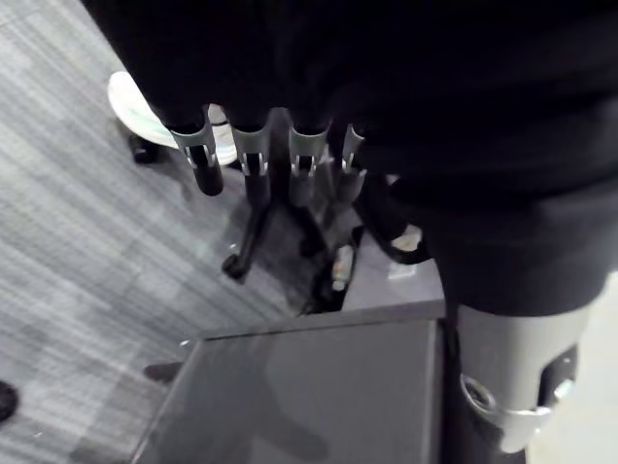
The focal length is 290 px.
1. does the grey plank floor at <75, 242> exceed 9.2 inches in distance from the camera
Yes
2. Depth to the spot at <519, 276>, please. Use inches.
It's roughly 2.4 inches from the lens.
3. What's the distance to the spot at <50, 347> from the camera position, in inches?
I'd estimate 19.2 inches.
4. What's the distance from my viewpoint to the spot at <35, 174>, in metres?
I'd say 0.537 metres.
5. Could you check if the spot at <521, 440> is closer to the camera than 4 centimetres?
No
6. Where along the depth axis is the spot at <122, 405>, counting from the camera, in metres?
Estimated at 0.531 metres.
